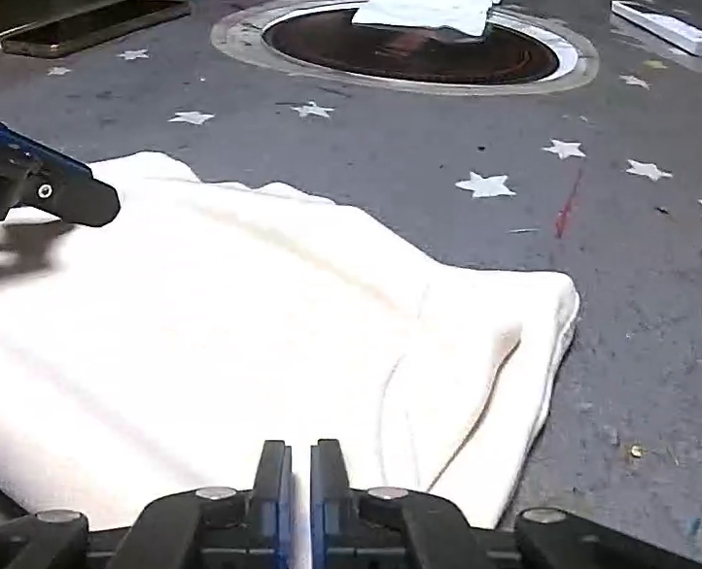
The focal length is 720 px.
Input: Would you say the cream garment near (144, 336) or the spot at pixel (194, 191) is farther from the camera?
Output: spot at pixel (194, 191)
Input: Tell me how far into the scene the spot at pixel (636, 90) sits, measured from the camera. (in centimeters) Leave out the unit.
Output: 49.2
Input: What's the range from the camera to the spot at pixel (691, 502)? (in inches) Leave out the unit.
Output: 7.1
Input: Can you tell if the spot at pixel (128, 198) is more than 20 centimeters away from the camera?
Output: yes
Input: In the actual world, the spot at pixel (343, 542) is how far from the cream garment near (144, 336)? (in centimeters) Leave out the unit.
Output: 11.5
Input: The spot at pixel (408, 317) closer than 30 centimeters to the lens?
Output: yes
